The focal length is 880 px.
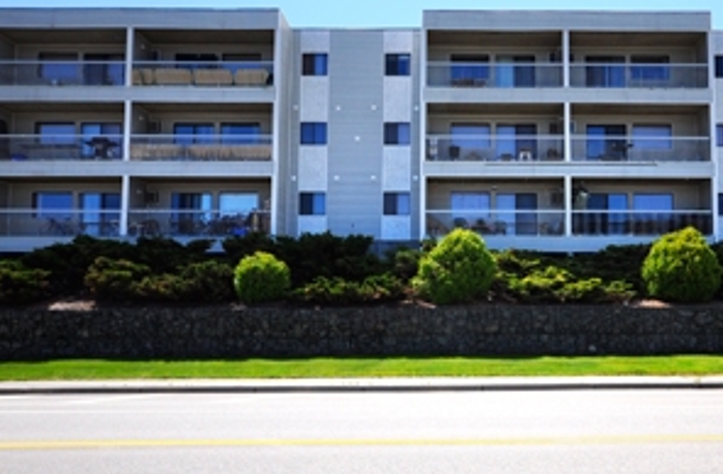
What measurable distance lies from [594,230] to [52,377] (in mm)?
21554

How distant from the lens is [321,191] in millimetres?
38421

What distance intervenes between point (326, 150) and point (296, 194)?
228 centimetres

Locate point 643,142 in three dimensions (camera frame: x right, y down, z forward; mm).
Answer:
(11854, -3980, 36053)

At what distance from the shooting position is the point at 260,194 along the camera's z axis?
1527 inches

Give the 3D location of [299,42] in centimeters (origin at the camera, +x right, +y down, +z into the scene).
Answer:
(-263, -848, 3958)

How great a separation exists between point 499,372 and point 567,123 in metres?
16.8

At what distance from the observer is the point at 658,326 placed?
2536 centimetres

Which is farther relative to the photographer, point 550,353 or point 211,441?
point 550,353

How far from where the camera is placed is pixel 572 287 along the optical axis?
26589mm

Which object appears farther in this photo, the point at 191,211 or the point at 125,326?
the point at 191,211

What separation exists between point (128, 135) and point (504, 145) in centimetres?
1532

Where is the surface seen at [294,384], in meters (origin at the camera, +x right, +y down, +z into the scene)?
(-1.41, 3.19, 19.18)

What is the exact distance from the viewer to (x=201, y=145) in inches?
1521

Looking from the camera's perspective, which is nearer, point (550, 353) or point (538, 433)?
point (538, 433)

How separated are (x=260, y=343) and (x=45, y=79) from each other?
19297mm

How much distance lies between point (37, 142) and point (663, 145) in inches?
1043

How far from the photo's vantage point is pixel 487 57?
39.0 meters

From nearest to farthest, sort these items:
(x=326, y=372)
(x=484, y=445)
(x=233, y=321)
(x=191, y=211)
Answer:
(x=484, y=445) < (x=326, y=372) < (x=233, y=321) < (x=191, y=211)

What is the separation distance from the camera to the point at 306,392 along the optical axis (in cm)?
1848

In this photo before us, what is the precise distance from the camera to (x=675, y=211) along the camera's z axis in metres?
35.7

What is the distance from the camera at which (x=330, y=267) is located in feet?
97.3

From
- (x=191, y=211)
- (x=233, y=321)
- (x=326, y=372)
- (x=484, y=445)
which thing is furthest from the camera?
(x=191, y=211)
